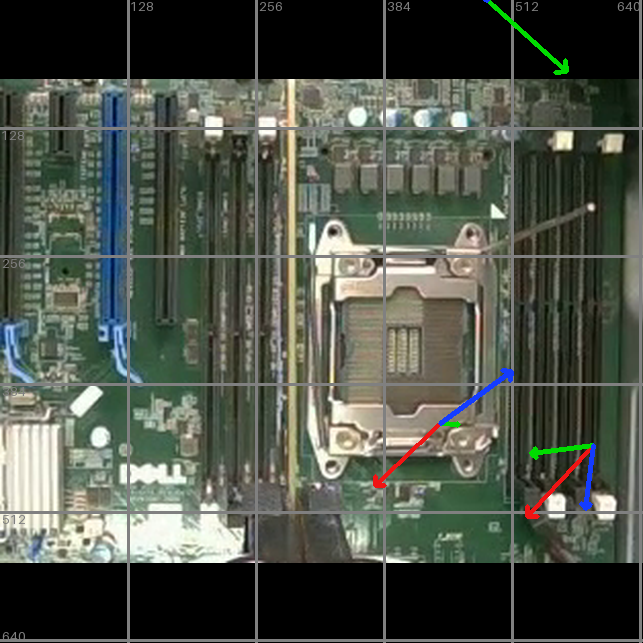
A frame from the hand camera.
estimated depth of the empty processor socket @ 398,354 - 33.1 cm.
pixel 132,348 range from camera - 31.8 cm.
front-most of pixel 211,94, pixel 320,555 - Pixel 320,555.
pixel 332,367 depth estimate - 32.7 cm.
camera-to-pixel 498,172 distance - 33.3 cm.
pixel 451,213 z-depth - 33.2 cm.
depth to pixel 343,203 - 32.4 cm.
